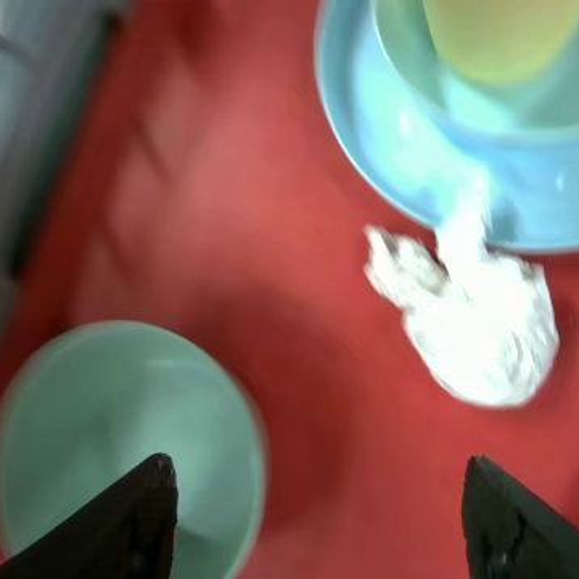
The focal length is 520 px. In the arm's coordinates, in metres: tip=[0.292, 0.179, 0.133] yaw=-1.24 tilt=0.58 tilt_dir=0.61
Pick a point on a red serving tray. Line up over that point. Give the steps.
Red serving tray: at (203, 242)
Where the gripper would land: (376, 405)
Error right in the picture ≈ -0.086 m
Error up in the picture ≈ 0.077 m
Picture right, in the arm's axes = (cos(yaw), sin(yaw)) = (cos(-1.24), sin(-1.24)) = (0.325, -0.946)
Picture up, in the arm's axes = (-sin(yaw), cos(yaw)) = (0.946, 0.325)
Move = error right × picture right + error up × picture up = -0.086 × (0.325, -0.946) + 0.077 × (0.946, 0.325) = (0.045, 0.106) m
Goal = tip + move = (0.292, 0.179) + (0.045, 0.106) = (0.337, 0.285) m
Distance to move = √(0.045² + 0.106²) = 0.115 m
Already lined up (within 0.02 m)? 0.115 ≥ 0.02, so no
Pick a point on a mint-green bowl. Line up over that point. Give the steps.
Mint-green bowl: at (121, 394)
Where the gripper would land: (376, 405)
Error right in the picture ≈ -0.120 m
Error up in the picture ≈ 0.003 m
Picture right, in the arm's axes = (cos(yaw), sin(yaw)) = (cos(-1.24), sin(-1.24)) = (0.325, -0.946)
Picture up, in the arm's axes = (-sin(yaw), cos(yaw)) = (0.946, 0.325)
Move = error right × picture right + error up × picture up = -0.120 × (0.325, -0.946) + 0.003 × (0.946, 0.325) = (-0.036, 0.114) m
Goal = tip + move = (0.292, 0.179) + (-0.036, 0.114) = (0.256, 0.293) m
Distance to move = √((-0.036)² + 0.114²) = 0.120 m
Already lined up (within 0.02 m)? 0.120 ≥ 0.02, so no
